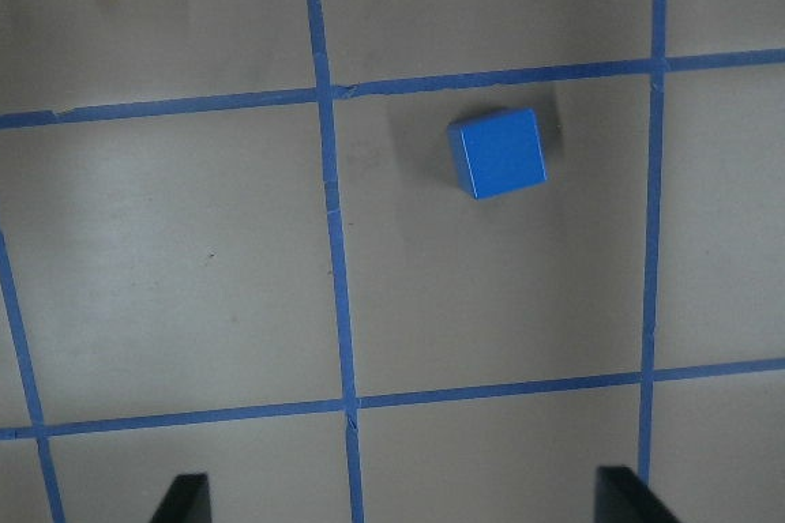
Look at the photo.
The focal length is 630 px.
the blue block at pixel <495, 147> forward separation from the fingertips along the gripper's pointing direction	26.0 centimeters.
lateral gap from the jaws to the blue block at pixel <495, 147>	8.0 centimeters to the right.
